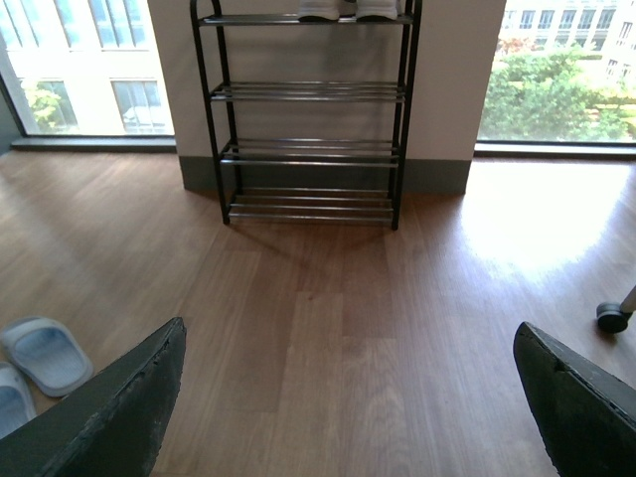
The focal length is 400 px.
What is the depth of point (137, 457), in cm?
7.7
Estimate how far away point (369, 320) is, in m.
0.817
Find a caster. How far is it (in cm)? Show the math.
Location: (612, 320)
Endpoints: (611, 332), (615, 303)
Apparent span = √((615 - 611)² + (332 - 303)²) = 29 px
True span ≈ 6.0 cm
Distance = focal length · true span / apparent span = 400 · 6.0 / 29 = 82.8 cm
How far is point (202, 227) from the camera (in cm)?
113.0
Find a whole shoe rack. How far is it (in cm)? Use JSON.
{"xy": [374, 208], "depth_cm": 120.8}
